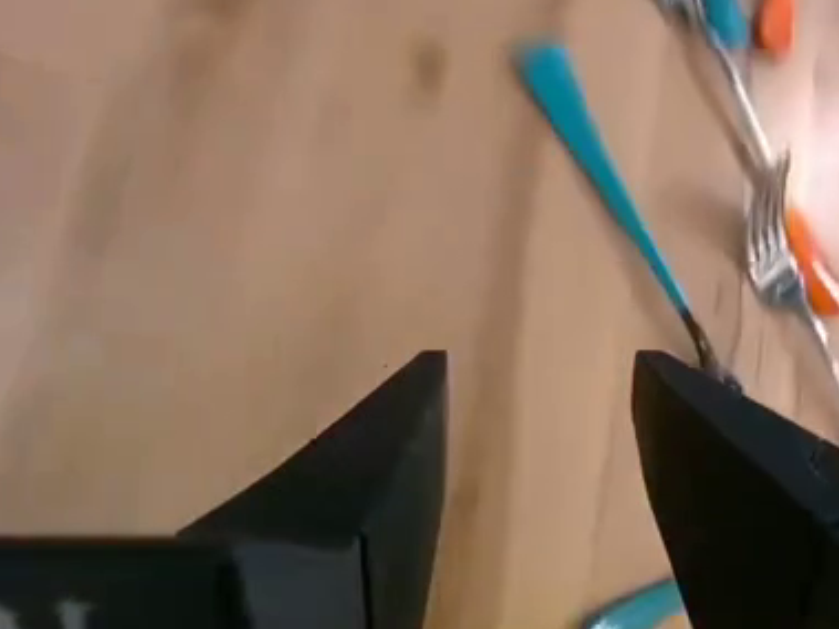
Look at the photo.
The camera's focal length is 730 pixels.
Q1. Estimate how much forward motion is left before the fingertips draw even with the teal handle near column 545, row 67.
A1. Approximately 0.177 meters

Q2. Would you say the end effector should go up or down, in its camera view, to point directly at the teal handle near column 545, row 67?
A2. Up

